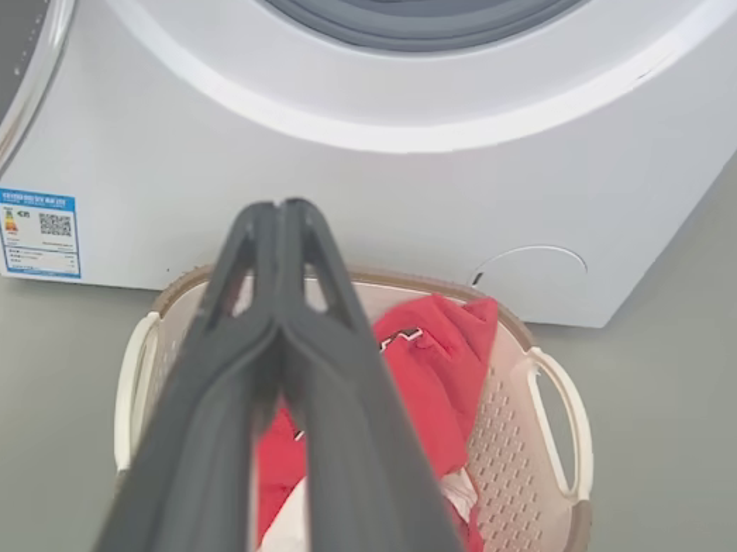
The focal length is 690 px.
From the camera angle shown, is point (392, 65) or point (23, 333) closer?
point (392, 65)

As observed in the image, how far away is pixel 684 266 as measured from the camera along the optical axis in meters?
0.894

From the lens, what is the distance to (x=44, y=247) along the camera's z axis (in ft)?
1.972

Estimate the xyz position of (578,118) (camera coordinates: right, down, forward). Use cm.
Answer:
(16.0, -12.1, 53.3)

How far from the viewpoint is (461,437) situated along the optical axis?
515mm

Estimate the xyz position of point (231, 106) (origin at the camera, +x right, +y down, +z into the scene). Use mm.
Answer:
(-103, -127, 501)

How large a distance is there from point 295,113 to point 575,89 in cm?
21.7

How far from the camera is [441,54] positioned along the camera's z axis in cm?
50.2

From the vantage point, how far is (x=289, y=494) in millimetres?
465

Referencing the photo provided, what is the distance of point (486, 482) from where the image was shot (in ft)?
1.899

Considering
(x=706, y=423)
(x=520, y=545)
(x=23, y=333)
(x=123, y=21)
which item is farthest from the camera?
(x=706, y=423)

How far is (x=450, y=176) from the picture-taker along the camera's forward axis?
57.0cm

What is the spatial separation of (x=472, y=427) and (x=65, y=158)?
399 millimetres

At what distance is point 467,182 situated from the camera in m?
0.576

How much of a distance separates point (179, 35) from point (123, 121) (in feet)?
0.271

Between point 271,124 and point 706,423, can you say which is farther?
point 706,423

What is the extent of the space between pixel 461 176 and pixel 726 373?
41.9 centimetres

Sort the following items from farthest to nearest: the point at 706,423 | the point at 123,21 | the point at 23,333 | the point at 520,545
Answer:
the point at 706,423 > the point at 23,333 > the point at 520,545 > the point at 123,21

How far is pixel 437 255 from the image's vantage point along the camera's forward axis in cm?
64.3

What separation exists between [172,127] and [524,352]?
32.2 centimetres

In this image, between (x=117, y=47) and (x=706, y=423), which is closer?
(x=117, y=47)

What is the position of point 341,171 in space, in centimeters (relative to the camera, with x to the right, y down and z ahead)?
(-2.3, -8.5, 55.5)

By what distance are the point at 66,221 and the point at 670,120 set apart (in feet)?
1.648
